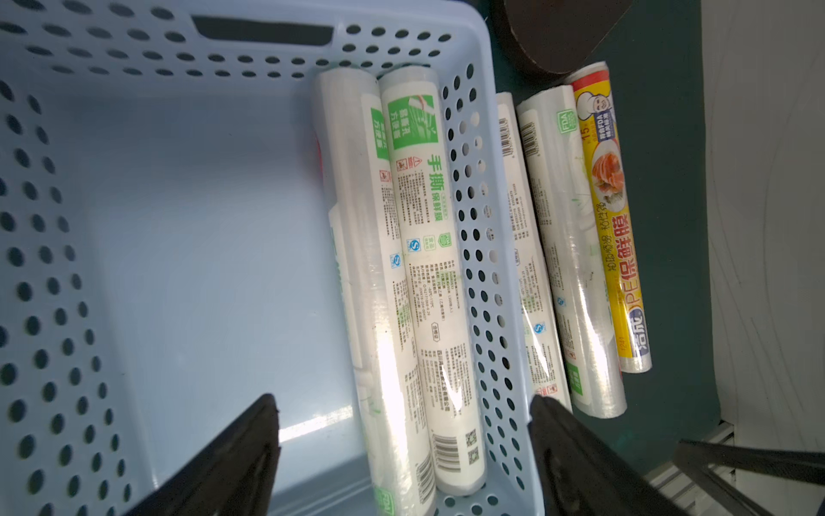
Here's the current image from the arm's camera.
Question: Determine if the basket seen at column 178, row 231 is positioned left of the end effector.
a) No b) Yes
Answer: b

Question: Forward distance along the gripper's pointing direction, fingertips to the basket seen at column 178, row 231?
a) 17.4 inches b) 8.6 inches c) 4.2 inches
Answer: c

